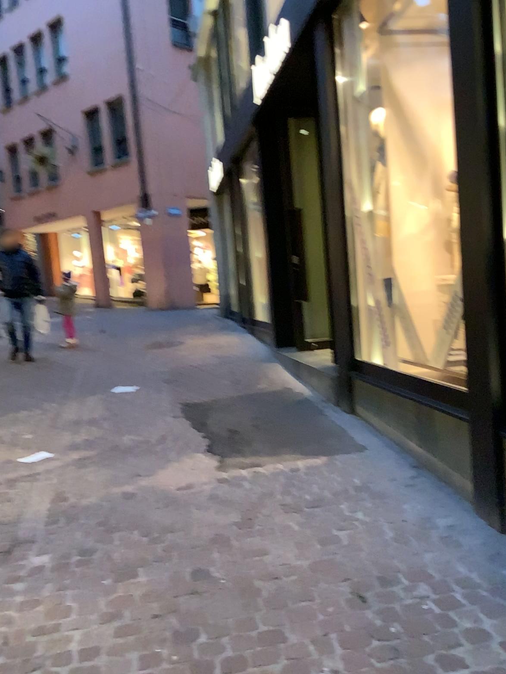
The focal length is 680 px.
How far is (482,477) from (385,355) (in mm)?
1797

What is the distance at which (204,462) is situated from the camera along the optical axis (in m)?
4.28

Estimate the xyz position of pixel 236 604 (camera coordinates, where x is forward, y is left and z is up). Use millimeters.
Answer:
(2507, 61, -992)

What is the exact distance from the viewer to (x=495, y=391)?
9.12ft

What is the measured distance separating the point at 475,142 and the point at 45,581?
8.33 feet

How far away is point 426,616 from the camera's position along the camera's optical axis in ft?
7.48

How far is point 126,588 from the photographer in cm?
272

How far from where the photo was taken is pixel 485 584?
2466 mm

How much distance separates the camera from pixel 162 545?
3.09 metres

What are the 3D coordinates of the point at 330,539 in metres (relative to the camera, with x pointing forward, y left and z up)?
(2.98, -0.34, -0.89)

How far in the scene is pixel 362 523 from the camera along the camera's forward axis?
123 inches

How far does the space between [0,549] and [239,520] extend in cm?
115

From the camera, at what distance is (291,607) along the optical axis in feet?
8.02

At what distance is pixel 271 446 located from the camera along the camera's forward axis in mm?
4430

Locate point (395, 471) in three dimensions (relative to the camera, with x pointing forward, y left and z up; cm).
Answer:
(384, -80, -76)
